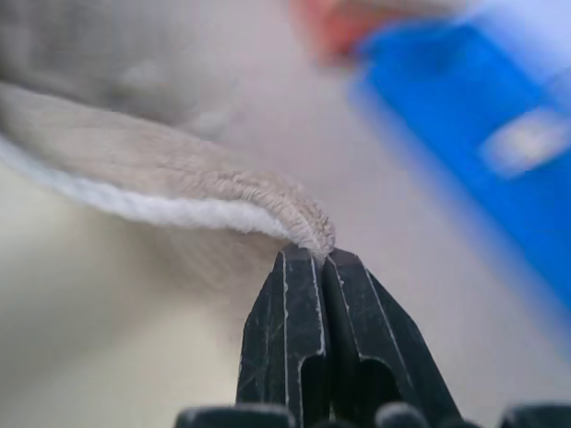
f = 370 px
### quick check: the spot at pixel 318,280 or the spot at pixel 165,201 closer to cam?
The closer one is the spot at pixel 318,280.

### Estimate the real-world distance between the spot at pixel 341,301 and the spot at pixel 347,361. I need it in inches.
roughly 0.5 in

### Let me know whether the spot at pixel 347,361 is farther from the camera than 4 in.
No

